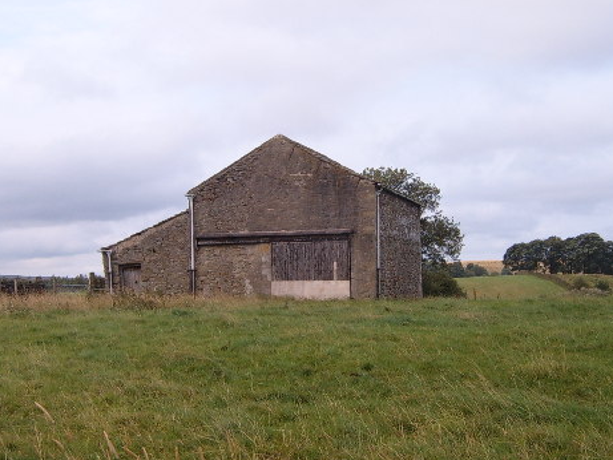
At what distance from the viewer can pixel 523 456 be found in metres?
5.95

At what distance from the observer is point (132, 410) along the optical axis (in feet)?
27.6

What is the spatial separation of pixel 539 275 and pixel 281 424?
48.4 meters

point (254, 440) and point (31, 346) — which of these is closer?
point (254, 440)

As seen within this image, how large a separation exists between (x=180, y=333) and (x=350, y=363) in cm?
498

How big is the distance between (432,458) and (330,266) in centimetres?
1943

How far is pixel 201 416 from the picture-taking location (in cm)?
783

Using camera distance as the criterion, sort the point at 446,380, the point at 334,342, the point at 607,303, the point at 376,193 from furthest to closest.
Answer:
the point at 376,193 > the point at 607,303 > the point at 334,342 > the point at 446,380

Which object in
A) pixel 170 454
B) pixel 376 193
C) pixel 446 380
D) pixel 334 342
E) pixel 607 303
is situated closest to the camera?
pixel 170 454

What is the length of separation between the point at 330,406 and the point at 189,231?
20.0 metres

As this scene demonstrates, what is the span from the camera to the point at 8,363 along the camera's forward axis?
37.1 ft

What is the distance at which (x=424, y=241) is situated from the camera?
44224 millimetres

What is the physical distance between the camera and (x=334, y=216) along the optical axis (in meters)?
25.4

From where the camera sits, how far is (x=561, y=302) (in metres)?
19.5

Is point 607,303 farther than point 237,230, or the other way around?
point 237,230

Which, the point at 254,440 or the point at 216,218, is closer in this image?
the point at 254,440

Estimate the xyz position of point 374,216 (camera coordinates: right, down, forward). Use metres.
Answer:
(2.59, -0.53, 25.06)

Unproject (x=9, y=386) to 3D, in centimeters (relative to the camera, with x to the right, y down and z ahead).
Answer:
(-435, 229, 957)

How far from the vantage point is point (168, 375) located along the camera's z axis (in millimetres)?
10243

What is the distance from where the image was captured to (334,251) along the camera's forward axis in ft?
83.6

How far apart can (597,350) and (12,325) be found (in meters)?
13.0

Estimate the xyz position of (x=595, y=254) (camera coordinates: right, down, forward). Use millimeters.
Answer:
(28739, 2468, 65002)

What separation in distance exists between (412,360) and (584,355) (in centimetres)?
266
